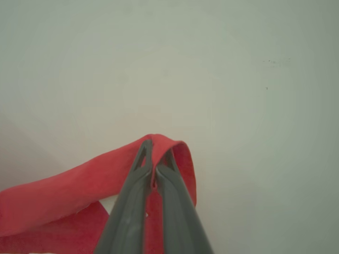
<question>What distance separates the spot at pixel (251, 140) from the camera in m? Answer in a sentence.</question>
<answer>In camera coordinates, the spot at pixel (251, 140) has a depth of 0.234 m.</answer>
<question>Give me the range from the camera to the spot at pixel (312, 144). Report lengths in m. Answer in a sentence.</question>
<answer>Along the camera's viewing axis, the spot at pixel (312, 144) is 0.216 m out.</answer>
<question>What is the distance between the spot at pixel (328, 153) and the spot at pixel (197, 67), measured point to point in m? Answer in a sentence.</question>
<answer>A straight line from the spot at pixel (328, 153) to the spot at pixel (197, 67) would be 0.195 m long.</answer>
